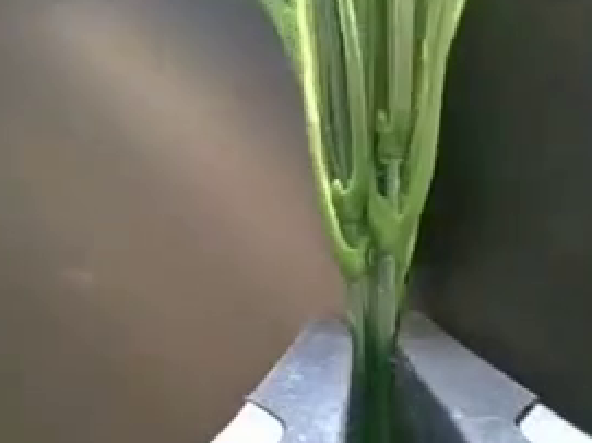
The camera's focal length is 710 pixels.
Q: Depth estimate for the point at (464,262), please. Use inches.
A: 4.9 in
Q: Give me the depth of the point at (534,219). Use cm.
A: 12.3 cm
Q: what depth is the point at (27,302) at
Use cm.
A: 15.1 cm
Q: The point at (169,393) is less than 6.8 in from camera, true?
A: yes
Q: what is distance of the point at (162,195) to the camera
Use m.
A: 0.146 m
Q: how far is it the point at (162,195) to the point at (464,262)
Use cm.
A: 6.2 cm
